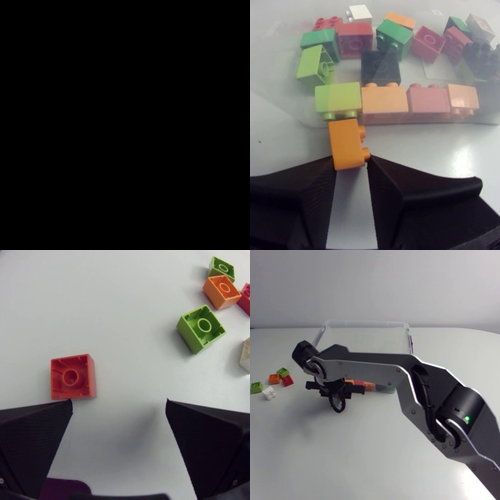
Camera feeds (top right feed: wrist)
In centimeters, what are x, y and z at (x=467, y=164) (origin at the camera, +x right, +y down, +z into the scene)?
(9.0, 3.8, 13.1)

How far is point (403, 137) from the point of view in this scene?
135 millimetres

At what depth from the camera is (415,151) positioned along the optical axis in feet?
0.43

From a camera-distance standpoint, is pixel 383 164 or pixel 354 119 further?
pixel 354 119

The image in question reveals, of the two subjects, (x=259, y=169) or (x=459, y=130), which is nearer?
(x=259, y=169)

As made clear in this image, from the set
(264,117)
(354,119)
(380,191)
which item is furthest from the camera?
(264,117)

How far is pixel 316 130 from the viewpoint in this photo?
129 millimetres

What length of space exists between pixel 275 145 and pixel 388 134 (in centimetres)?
10.2

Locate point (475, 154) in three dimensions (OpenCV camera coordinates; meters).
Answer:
(0.102, 0.030, 0.135)

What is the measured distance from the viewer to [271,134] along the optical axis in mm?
124

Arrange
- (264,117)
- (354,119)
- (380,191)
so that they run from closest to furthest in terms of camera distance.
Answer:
1. (380,191)
2. (354,119)
3. (264,117)

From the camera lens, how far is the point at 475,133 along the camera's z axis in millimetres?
141

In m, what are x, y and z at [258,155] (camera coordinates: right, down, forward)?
(-0.107, 0.030, 0.117)

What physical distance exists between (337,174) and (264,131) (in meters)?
0.08

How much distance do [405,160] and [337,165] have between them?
0.200 feet

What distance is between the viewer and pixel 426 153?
132 millimetres

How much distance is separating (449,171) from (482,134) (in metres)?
0.06

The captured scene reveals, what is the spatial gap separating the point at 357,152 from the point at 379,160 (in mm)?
16

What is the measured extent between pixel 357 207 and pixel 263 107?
0.13 meters

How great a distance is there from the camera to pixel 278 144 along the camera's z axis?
12.2 cm

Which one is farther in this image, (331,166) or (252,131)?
(252,131)

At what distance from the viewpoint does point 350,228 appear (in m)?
0.11

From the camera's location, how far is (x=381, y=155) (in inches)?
5.05
